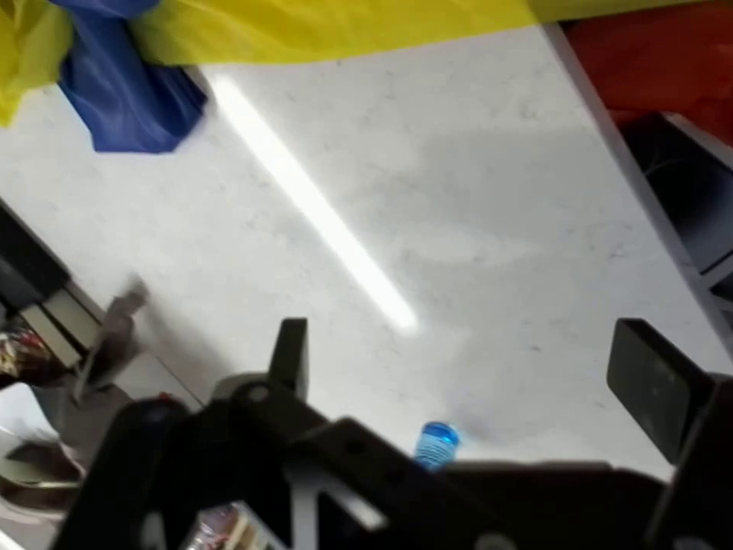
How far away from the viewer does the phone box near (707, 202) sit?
39.1 cm
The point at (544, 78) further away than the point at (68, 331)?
No
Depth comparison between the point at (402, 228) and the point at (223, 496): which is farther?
The point at (402, 228)
